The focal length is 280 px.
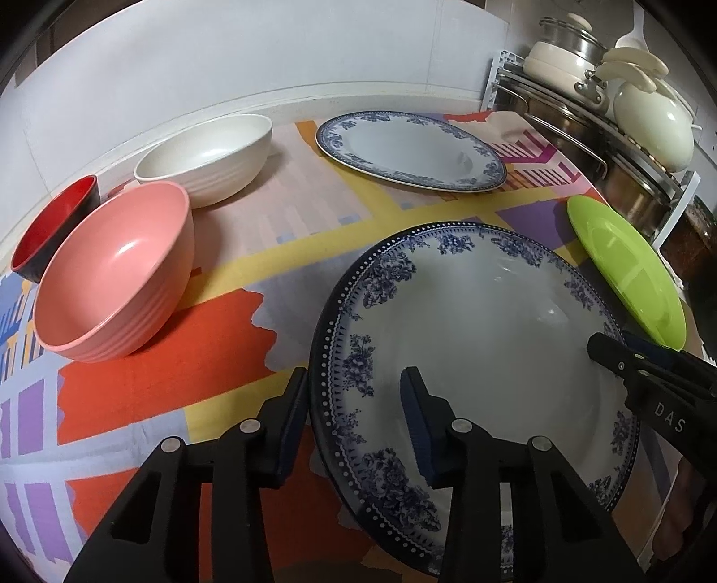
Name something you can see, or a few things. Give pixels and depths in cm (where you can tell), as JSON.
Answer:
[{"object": "red bowl", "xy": [49, 227]}, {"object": "white bowl", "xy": [206, 157]}, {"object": "pink bowl", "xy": [114, 274]}, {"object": "tiled wall", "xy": [269, 58]}, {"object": "large blue-patterned plate", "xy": [484, 323], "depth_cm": 14.6}, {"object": "green plate", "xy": [625, 276]}]

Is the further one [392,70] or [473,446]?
[392,70]

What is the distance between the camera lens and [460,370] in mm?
131

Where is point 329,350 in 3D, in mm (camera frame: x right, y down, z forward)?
(-12, 20, 119)

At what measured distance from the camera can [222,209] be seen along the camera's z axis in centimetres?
20.1

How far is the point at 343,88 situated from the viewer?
0.953ft

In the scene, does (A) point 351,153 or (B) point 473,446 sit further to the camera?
(A) point 351,153

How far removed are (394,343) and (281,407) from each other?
65 mm

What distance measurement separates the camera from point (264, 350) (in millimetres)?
135

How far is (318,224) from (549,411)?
0.193 m

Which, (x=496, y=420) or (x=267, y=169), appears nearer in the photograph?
(x=496, y=420)

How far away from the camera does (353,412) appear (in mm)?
107

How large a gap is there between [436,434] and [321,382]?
0.054 m

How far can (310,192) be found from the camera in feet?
0.707

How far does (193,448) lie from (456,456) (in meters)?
0.081

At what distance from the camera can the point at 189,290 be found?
6.05 inches

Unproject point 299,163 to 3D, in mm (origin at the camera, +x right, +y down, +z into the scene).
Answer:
(-56, -140, 244)

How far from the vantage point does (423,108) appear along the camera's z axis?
348mm
